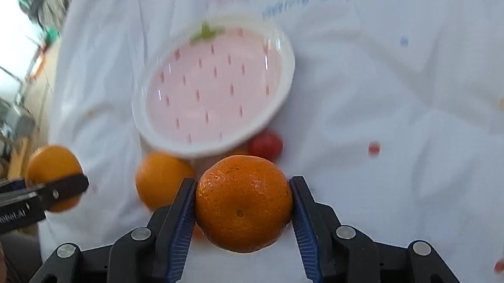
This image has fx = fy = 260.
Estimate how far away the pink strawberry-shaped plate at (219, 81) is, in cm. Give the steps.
True size ~ 19.8 cm
Edge pixels: (141, 135), (286, 36)
Size in pixels = sqrt((286 - 141)**2 + (135 - 36)**2) = 176 px
Distance from the camera = focal length * true size / size in pixels = 260 * 19.8 / 176 = 29.2 cm
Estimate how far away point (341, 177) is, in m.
0.208
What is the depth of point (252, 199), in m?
0.096
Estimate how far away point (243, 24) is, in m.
0.329
